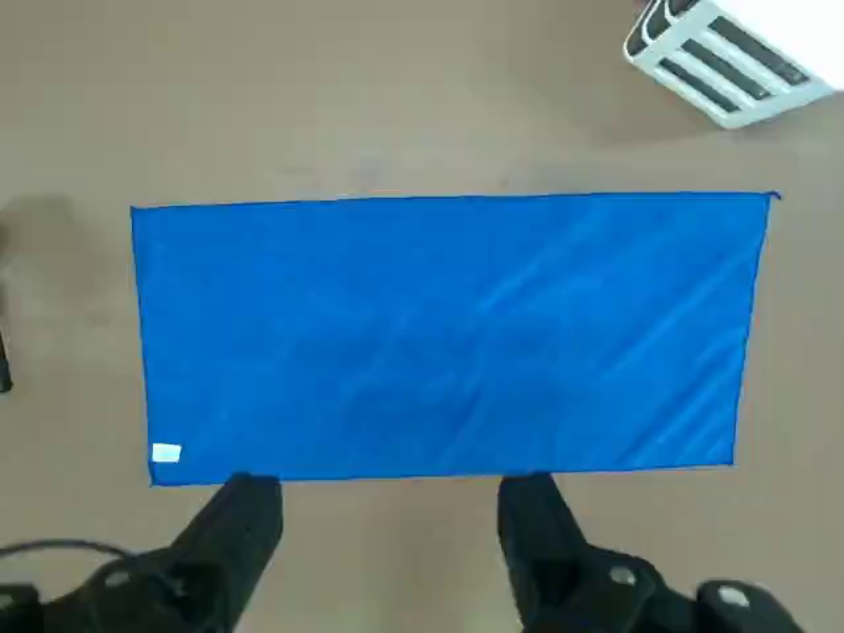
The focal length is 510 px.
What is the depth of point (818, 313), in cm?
61.8
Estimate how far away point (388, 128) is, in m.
0.578
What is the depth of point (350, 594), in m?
0.672
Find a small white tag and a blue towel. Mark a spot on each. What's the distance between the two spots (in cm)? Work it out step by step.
Small white tag: pixel (165, 454), depth ≈ 63.2 cm
Blue towel: pixel (383, 336), depth ≈ 61.4 cm
Offset across the image ≈ 31.1 cm
Depth offset = 63.2 - 61.4 = 1.8 cm
Straight-line distance = √(offset across the image² + depth offset²) = √(31.1² + 1.8²) = 31.2 cm
